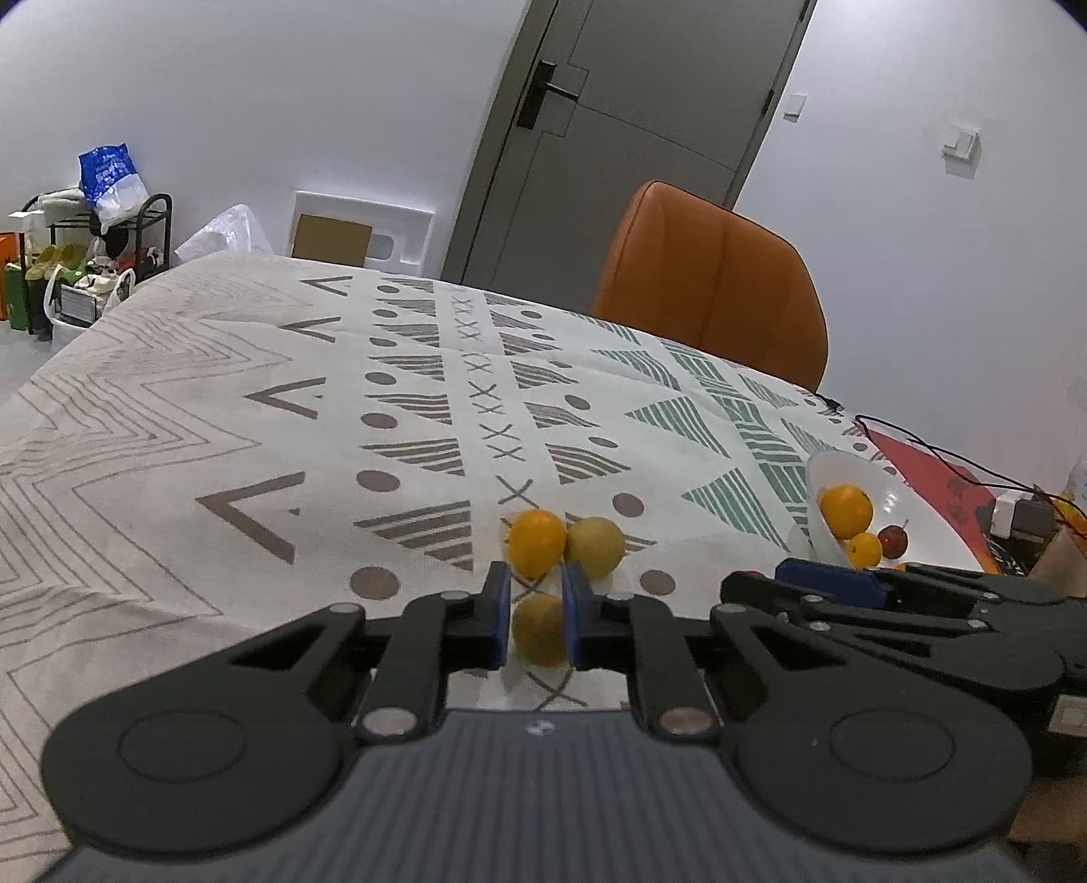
> Is there more horizontal room between the red cherry-like fruit at pixel (892,538) and the right edge of the photo than between it and the left edge?
no
> Would a camera move just long enough to touch the red cherry-like fruit at pixel (892,538) be too short to touch the small orange at pixel (534,547)?
no
> In image pixels, stepping by dx = x of the yellow-green fruit at pixel (594,544) minus x of the red cherry-like fruit at pixel (892,538) moves you which way, left or right?
left
